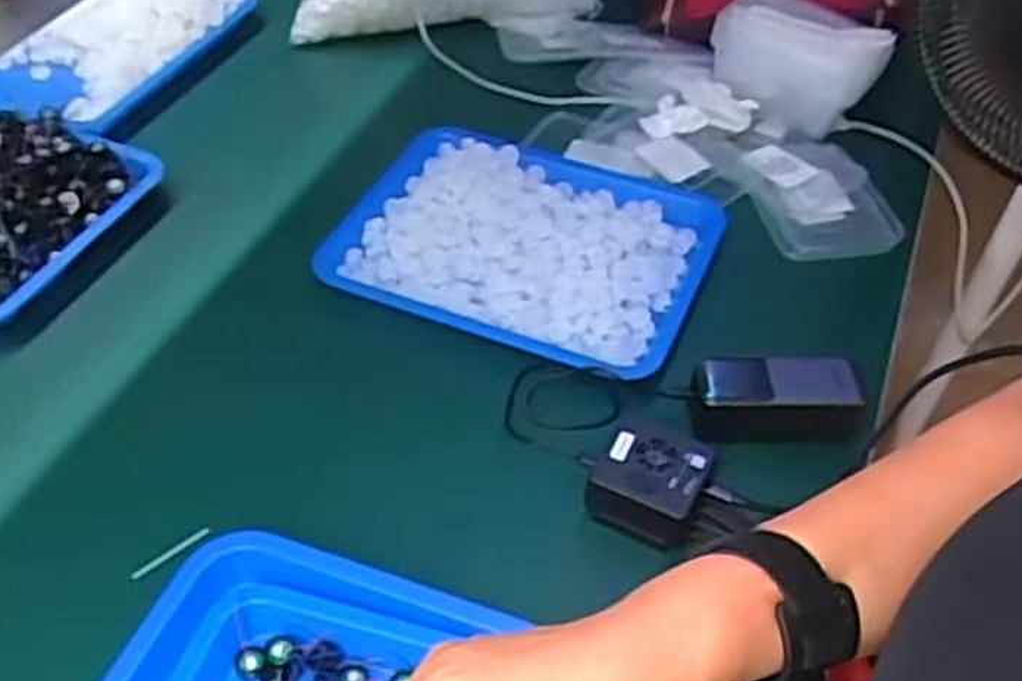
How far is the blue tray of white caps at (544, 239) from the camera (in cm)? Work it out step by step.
Edge pixels: (363, 195), (695, 299)
True span ≈ 31.9 cm
Apparent span = √((695 - 363)² + (299 - 195)²) = 348 px
Focal length ≈ 980 px
Distance = focal length · true span / apparent span = 980 · 31.9 / 348 = 89.8 cm
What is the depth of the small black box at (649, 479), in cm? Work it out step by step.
Edge pixels: (592, 459), (698, 502)
True span ≈ 8.5 cm
Apparent span = √((698 - 592)² + (502 - 459)²) = 114 px
Distance = focal length · true span / apparent span = 980 · 8.5 / 114 = 73.1 cm
